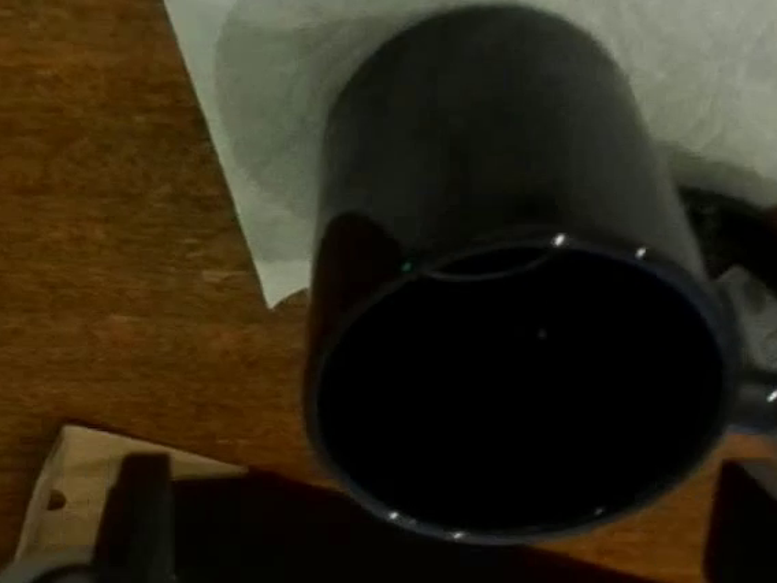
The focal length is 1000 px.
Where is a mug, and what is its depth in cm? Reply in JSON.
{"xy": [530, 382], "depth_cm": 23.4}
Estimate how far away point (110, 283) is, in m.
0.301
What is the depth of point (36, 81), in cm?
25.9
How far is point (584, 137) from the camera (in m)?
0.192
